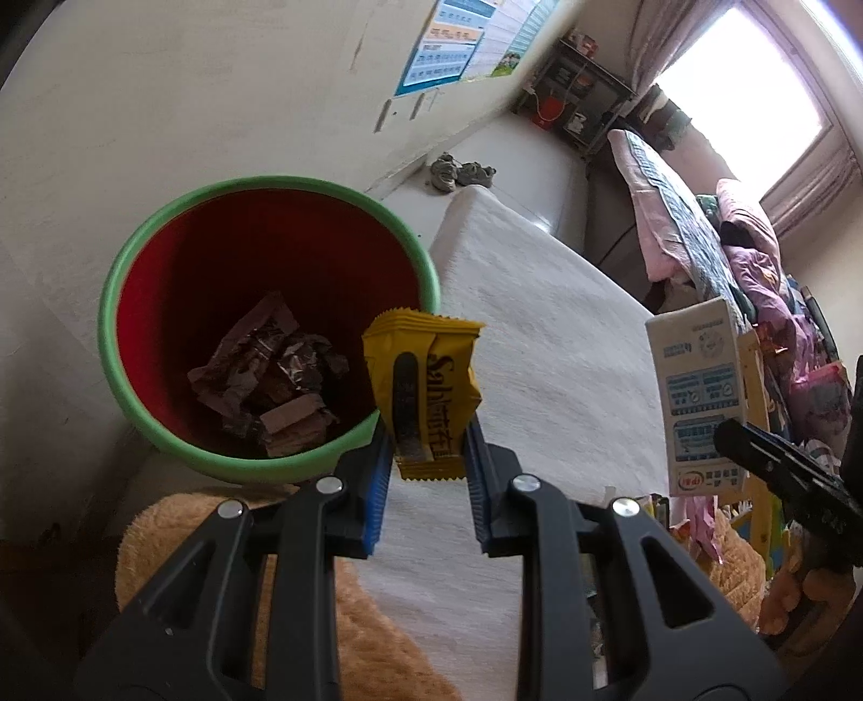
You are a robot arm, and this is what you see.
### Give me the range from the camera to the yellow wrapper at (x=418, y=354). Tell me briefly.
The yellow wrapper at (x=418, y=354) lies at roughly 0.098 meters from the camera.

### In this image, is the yellow wrapper at (x=418, y=354) narrower than 0.052 meters? Answer yes or no.
Yes.

